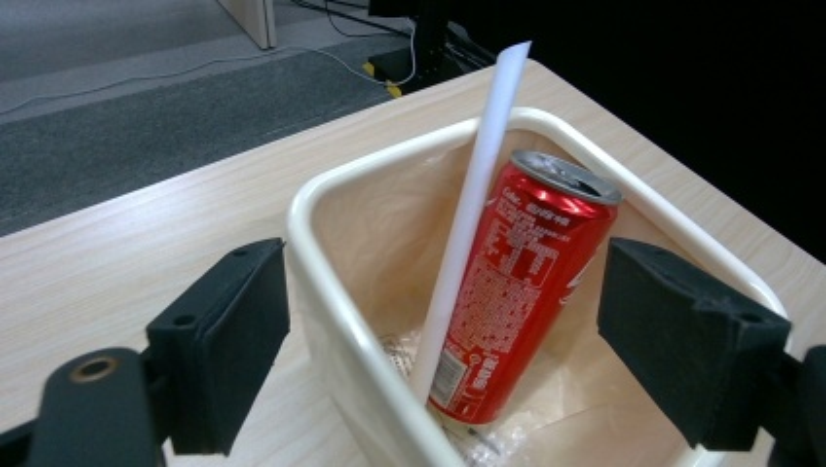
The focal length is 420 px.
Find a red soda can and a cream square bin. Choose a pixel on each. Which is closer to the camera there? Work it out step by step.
Red soda can: pixel (548, 215), depth ≈ 17.8 cm
Cream square bin: pixel (371, 211), depth ≈ 20.1 cm
Compare the depths: 17.8 < 20.1
Closer: red soda can
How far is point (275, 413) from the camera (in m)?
0.253
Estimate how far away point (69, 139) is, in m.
1.193
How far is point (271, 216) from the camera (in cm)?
33.9
